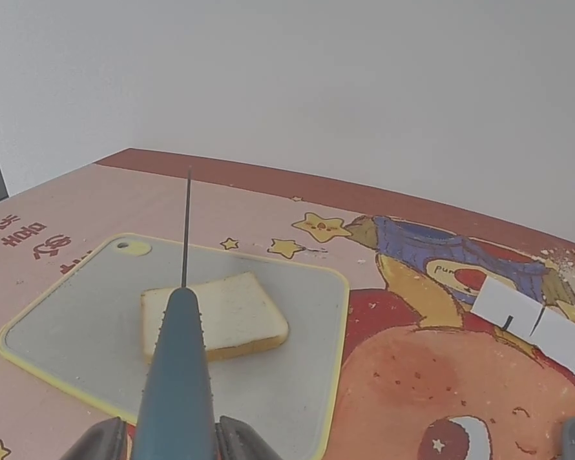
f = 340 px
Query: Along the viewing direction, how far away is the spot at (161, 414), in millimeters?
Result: 69 mm
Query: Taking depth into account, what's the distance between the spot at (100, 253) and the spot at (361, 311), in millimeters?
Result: 264 mm
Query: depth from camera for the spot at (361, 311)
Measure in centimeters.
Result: 28.6 cm
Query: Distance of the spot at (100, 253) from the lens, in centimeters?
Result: 31.6 cm
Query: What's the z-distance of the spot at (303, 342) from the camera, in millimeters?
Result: 242 mm
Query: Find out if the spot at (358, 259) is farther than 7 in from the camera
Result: Yes
